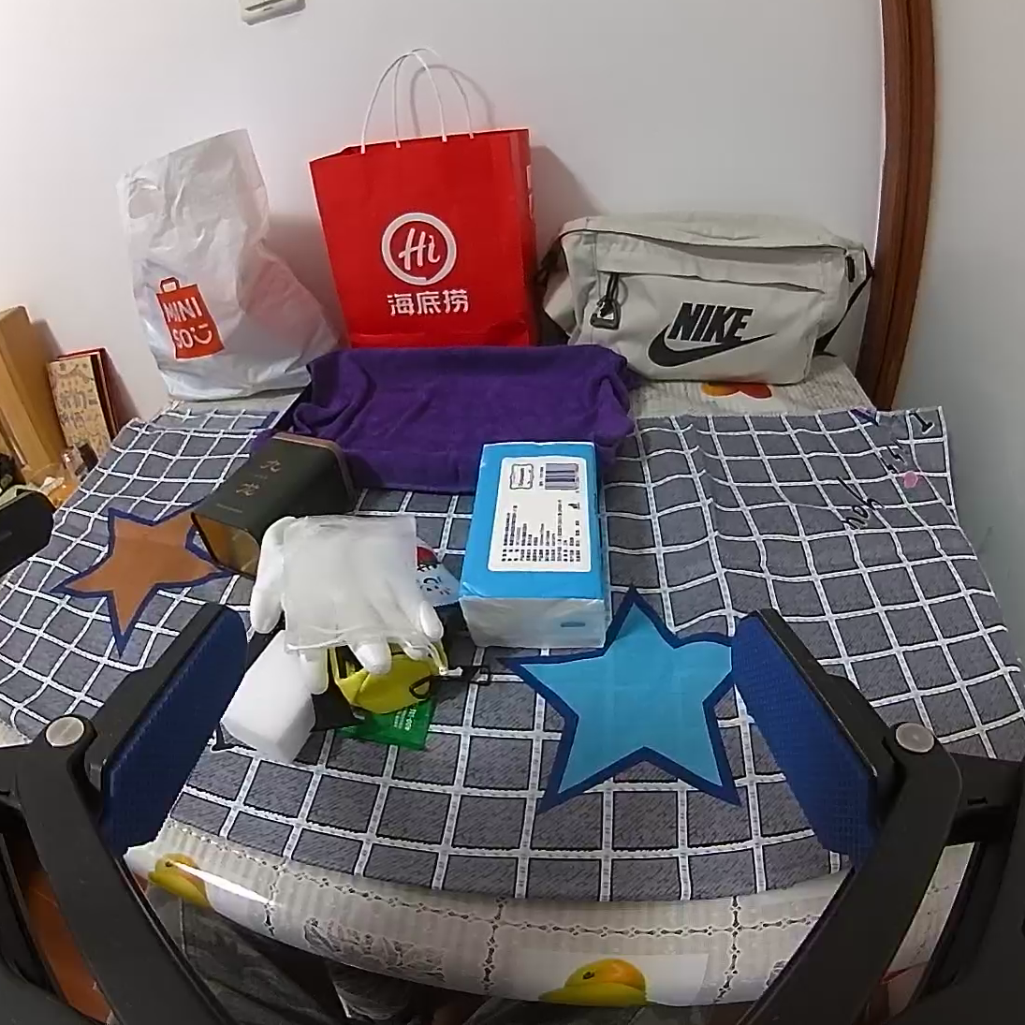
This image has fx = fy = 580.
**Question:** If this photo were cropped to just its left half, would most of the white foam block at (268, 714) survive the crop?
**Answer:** Yes.

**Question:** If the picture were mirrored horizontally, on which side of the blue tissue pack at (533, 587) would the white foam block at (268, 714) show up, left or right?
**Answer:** Right.

